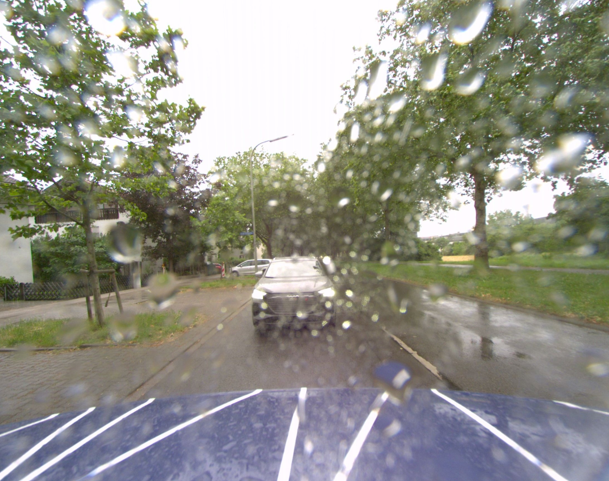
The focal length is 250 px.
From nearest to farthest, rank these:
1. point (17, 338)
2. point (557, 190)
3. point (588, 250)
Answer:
point (17, 338), point (557, 190), point (588, 250)

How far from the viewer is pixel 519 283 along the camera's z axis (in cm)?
950

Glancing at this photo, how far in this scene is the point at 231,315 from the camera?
7.57 metres

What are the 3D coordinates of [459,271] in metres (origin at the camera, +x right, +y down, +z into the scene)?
(9.84, 2.01, 16.03)

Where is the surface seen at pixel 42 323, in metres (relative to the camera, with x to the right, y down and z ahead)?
(-7.12, 2.27, 6.72)

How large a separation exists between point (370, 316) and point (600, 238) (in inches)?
1072

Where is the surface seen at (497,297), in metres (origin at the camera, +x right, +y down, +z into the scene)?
(6.04, 1.81, 7.85)

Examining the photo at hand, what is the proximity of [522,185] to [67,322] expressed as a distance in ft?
70.9

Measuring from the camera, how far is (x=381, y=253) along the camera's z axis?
56.5m

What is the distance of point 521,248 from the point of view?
43373 millimetres

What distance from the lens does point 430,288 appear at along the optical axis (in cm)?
1114

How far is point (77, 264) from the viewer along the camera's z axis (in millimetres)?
13978

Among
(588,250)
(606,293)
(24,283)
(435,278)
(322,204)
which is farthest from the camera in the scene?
(322,204)

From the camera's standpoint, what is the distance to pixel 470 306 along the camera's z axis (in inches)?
319

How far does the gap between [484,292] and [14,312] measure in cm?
1772

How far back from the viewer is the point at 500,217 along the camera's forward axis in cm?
7094

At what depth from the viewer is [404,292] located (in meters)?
11.2

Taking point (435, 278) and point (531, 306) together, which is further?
point (435, 278)

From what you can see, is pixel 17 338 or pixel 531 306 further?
pixel 531 306

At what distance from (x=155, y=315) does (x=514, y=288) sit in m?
12.2

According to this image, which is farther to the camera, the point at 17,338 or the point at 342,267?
the point at 342,267

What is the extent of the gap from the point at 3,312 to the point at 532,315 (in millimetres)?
17616

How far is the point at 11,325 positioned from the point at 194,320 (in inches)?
228
